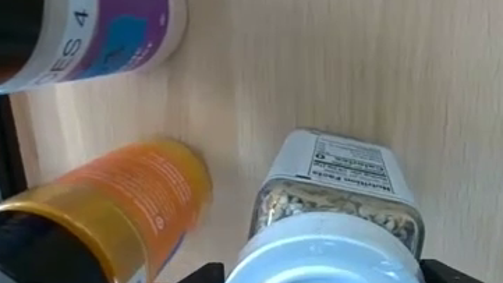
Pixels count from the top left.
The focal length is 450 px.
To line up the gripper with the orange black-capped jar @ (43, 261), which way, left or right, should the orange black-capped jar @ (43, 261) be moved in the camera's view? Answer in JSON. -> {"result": "right"}
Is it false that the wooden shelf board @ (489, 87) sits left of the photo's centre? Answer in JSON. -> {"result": "yes"}
